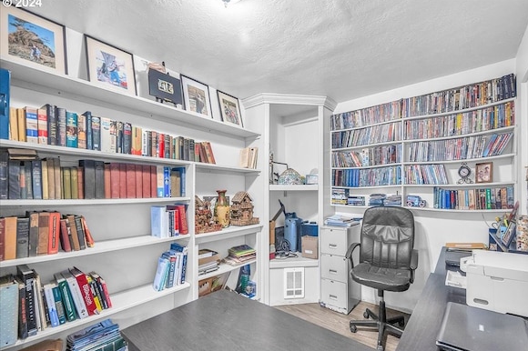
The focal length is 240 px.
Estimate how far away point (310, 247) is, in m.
3.033
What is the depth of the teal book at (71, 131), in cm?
160.6
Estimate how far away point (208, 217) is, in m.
2.410
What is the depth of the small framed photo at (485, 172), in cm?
229.5
